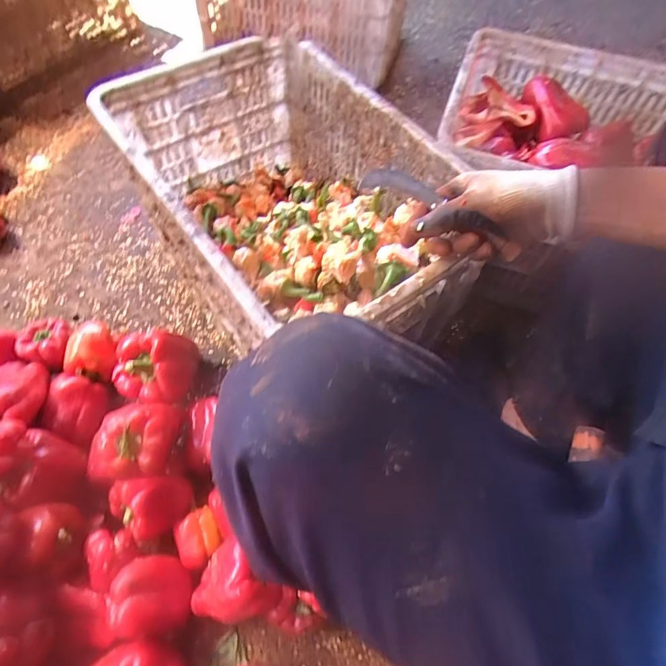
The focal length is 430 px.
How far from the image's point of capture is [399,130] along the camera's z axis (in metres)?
0.61

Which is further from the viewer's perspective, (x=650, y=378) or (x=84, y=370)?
(x=84, y=370)

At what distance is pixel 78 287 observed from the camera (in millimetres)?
760

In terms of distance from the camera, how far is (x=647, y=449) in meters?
0.37

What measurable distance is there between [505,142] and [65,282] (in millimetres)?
756

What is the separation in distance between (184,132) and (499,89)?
0.48 meters

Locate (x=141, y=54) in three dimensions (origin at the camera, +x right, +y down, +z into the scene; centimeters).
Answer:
(-44.9, -65.4, 101.0)

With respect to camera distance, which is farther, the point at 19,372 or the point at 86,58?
the point at 86,58

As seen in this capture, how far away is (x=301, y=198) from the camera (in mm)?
750

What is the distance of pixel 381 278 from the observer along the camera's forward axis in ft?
1.96

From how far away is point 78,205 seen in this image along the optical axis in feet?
2.75

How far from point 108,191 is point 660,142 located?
34.90 inches

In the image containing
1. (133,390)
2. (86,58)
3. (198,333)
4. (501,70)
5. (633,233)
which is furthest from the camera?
(86,58)

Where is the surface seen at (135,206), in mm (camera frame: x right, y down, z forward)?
(-381, -245, 832)

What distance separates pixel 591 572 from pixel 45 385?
0.66 metres

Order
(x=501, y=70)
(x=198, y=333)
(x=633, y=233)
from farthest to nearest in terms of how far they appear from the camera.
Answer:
(x=198, y=333) → (x=501, y=70) → (x=633, y=233)

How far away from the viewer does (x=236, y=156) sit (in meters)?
0.78

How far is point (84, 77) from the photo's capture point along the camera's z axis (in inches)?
39.01

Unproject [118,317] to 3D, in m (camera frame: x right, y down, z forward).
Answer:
(-0.370, -0.026, 0.742)

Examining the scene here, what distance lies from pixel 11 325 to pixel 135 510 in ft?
1.37

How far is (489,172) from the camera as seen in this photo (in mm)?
648

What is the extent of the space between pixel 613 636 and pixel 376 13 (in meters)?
1.05

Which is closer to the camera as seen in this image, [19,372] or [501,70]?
[501,70]
